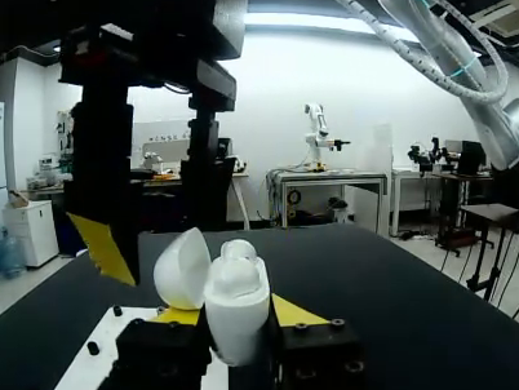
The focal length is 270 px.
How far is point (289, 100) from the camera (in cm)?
299.9
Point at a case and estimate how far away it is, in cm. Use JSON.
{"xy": [236, 307], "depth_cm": 8.3}
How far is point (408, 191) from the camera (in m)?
3.095
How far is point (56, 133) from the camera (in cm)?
304.1
